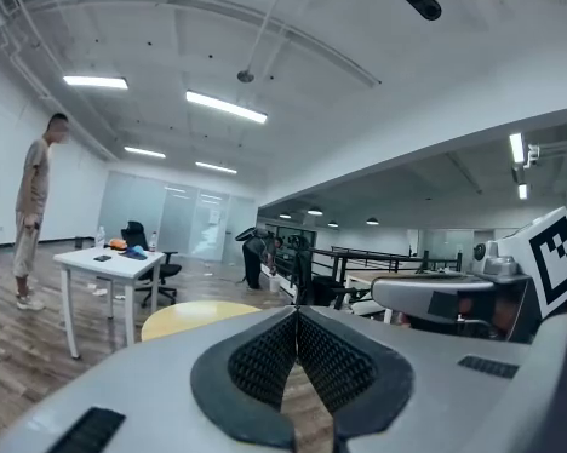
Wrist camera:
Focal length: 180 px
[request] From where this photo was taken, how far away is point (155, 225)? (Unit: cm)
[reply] Approximately 536.8cm
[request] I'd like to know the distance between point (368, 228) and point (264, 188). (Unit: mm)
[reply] Approximately 4351mm
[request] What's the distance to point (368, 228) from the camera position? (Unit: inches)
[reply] Approximately 269.8in
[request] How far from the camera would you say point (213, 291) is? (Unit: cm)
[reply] Approximately 311.8cm
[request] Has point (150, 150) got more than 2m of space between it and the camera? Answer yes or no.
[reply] Yes
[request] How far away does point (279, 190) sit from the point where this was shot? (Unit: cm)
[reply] Approximately 498.8cm
